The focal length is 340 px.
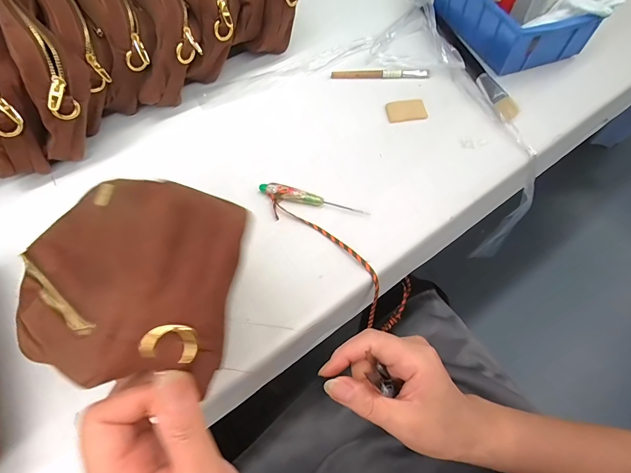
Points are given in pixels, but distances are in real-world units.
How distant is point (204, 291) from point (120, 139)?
333 millimetres

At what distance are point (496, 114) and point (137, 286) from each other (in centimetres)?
42.9

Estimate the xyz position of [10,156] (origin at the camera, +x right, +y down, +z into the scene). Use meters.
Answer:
(-0.308, -0.081, 0.349)

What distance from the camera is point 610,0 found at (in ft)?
1.365

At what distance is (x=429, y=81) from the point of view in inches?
18.03

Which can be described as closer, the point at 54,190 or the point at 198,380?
the point at 198,380

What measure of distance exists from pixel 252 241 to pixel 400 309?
0.264 m

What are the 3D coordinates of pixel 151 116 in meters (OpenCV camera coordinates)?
(-0.208, -0.152, 0.439)

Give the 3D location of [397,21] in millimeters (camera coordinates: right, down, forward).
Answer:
(121, -317, 510)

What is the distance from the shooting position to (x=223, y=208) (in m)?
0.190

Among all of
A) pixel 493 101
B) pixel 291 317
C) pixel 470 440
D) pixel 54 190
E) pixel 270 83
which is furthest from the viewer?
pixel 270 83

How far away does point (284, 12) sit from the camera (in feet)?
1.452

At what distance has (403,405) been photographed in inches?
9.30

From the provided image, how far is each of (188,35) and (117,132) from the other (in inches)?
5.72

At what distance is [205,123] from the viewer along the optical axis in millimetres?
436

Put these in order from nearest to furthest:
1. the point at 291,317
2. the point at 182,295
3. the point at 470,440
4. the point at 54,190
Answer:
the point at 182,295, the point at 470,440, the point at 291,317, the point at 54,190

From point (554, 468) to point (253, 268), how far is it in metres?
0.286

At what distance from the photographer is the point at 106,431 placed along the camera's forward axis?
162 millimetres

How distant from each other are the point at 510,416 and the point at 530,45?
428mm

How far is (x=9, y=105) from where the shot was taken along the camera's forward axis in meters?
0.319

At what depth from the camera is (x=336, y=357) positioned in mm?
248

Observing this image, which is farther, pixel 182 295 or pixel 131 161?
pixel 131 161
